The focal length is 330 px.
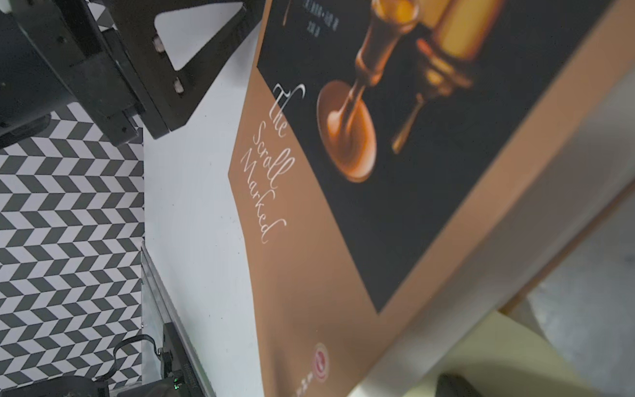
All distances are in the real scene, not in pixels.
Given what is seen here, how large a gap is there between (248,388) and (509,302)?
0.582 feet

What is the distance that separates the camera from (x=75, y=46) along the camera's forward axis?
0.376 feet

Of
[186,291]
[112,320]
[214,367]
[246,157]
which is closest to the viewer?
[246,157]

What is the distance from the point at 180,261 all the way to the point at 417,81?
305 mm

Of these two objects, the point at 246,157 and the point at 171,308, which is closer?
the point at 246,157

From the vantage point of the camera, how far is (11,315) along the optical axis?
42.6 centimetres

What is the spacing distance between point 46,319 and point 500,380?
619 millimetres

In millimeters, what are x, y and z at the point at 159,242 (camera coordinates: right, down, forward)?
(-204, 53, 394)

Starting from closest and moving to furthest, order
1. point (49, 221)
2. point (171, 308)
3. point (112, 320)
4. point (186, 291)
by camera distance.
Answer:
point (186, 291) → point (171, 308) → point (49, 221) → point (112, 320)

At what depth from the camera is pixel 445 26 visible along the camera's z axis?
6.7 cm

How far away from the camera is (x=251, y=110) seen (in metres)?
0.157

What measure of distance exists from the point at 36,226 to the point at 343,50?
53.0 cm

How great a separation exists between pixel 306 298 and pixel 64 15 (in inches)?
5.38

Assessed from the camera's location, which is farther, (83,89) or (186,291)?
(186,291)

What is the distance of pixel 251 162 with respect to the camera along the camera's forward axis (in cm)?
15.5

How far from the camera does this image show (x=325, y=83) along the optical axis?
105 millimetres

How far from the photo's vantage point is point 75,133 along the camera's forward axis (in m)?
0.420

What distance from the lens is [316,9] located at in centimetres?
11.0

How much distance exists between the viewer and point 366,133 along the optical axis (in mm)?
87

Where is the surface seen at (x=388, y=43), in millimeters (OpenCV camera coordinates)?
(16, -34, 80)

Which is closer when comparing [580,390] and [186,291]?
[580,390]

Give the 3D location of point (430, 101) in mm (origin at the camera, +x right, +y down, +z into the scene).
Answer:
(22, -18, 70)

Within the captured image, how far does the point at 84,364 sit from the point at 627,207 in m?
0.704
